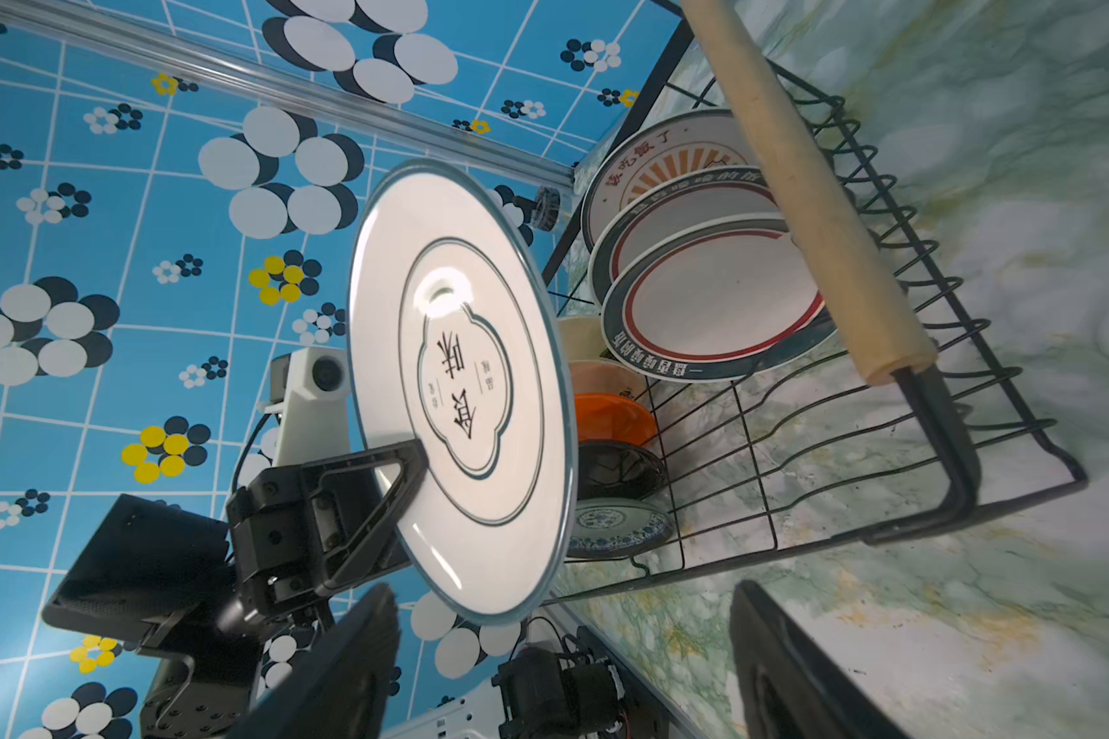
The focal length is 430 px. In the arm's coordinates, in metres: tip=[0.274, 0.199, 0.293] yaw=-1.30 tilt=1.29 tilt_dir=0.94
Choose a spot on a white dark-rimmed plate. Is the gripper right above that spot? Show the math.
White dark-rimmed plate: pixel (723, 193)
Spot straight below the gripper: (1090, 568)
Offset right in the image ≈ -0.071 m
Offset up in the image ≈ 0.225 m
Image right, in the arm's axes = (cos(yaw), sin(yaw)) = (cos(-1.30), sin(-1.30)) = (0.267, -0.964)
Image up, in the arm's axes = (-sin(yaw), cos(yaw)) = (0.964, 0.267)
Move = offset right · image right + offset up · image up = -0.071 · (0.267, -0.964) + 0.225 · (0.964, 0.267) = (0.198, 0.129) m
Goal = tip + move = (0.274, 0.199) + (0.198, 0.129) = (0.472, 0.328) m
Distance to move = √(0.198² + 0.129²) = 0.236 m
Lined up (within 0.02 m)? 0.236 ≥ 0.02, so no
